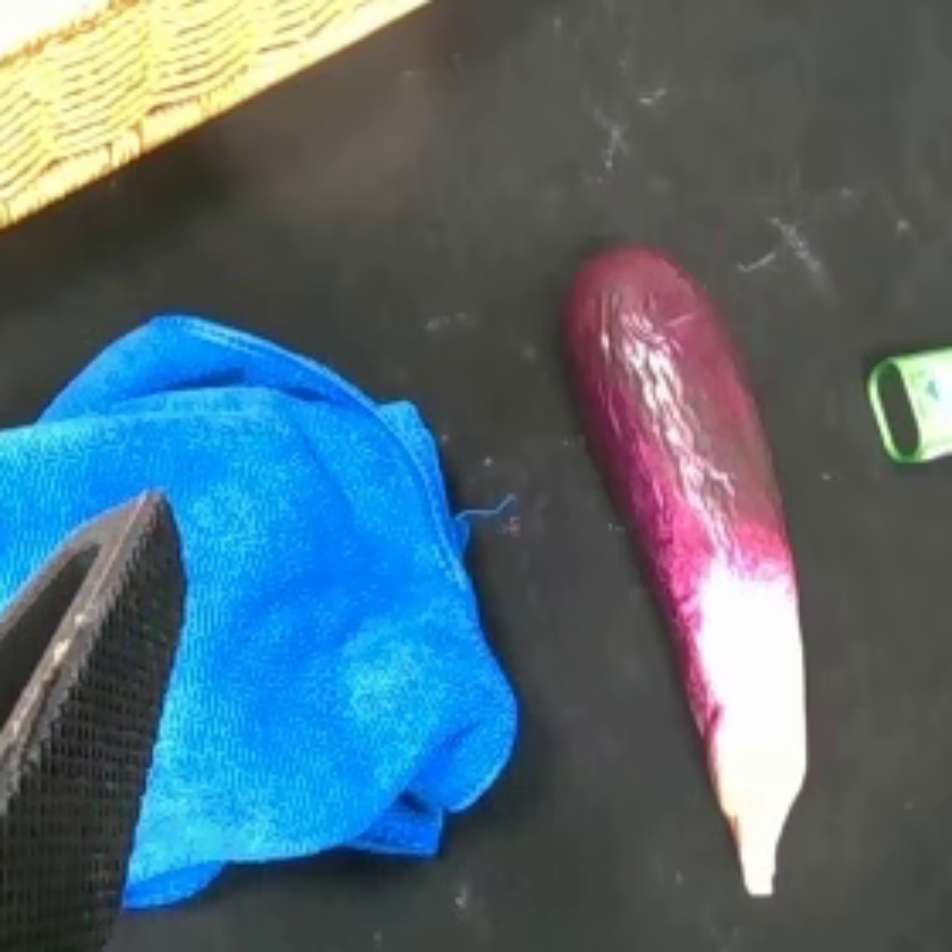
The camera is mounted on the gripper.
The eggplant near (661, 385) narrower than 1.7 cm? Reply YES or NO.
NO

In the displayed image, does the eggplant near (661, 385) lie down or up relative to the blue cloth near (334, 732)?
up

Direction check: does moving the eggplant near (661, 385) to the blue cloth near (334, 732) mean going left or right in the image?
left

